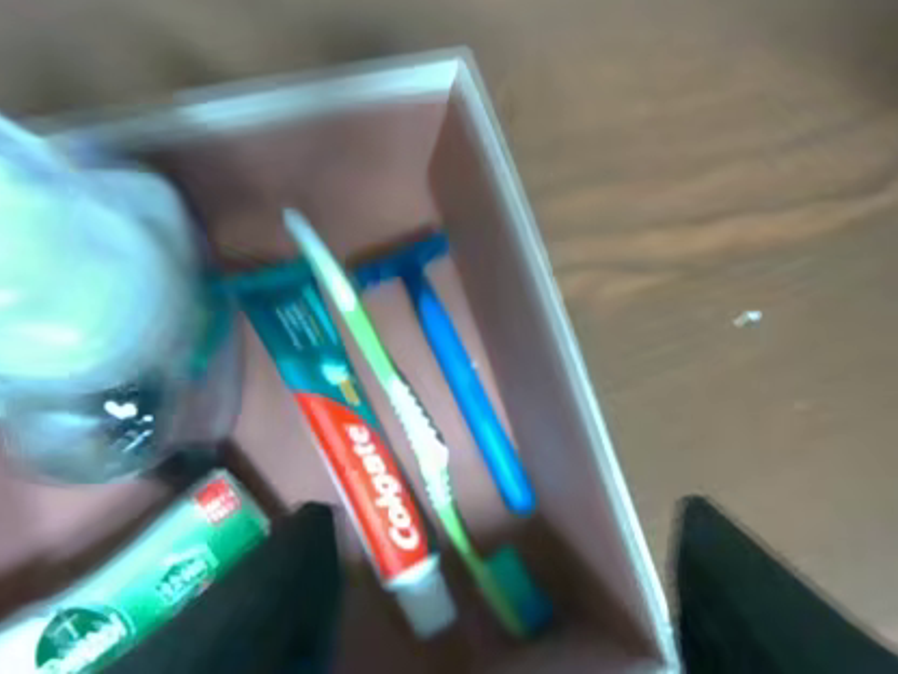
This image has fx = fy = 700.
To touch the green packet at [78, 629], the robot must shift its gripper 12cm left, 11cm down and 7cm forward.
Depth-wise, along the approach, the toothpaste tube at [279, 297] lies in front of the fingers by 16cm.
To center on the toothpaste tube at [279, 297], the arm must translate left.
